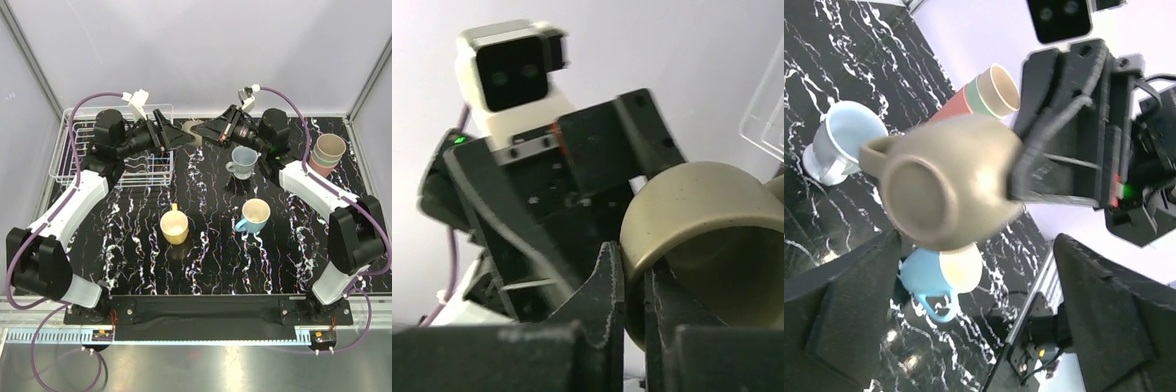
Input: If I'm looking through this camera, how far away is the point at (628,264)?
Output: 12.1 cm
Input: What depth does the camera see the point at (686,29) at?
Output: 64.1 cm
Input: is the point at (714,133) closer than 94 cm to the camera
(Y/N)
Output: Y
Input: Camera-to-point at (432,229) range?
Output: 78.6 cm
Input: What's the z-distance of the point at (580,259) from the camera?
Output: 22.8 cm
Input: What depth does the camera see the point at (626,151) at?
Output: 24.5 cm
